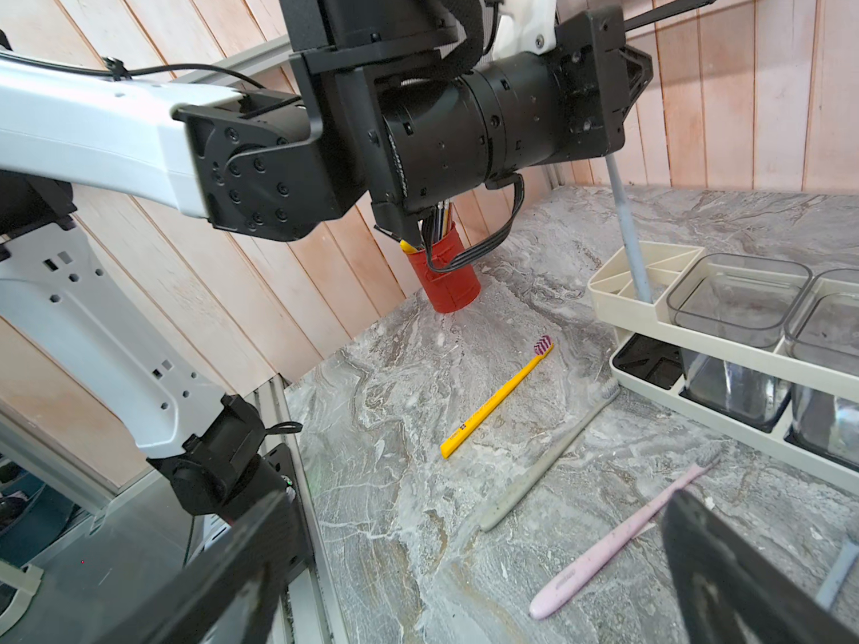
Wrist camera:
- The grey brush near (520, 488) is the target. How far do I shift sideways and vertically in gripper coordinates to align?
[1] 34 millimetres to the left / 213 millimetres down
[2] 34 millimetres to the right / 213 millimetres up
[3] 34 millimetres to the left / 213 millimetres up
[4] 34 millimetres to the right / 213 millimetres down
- [4] 34 millimetres to the right / 213 millimetres down
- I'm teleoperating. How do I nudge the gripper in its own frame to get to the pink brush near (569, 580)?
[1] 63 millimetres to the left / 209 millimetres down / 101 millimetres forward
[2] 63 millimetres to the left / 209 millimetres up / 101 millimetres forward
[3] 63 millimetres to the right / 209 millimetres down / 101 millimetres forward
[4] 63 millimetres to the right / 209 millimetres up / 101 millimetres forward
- [3] 63 millimetres to the right / 209 millimetres down / 101 millimetres forward
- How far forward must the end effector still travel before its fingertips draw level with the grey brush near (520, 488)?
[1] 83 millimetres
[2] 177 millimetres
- [2] 177 millimetres
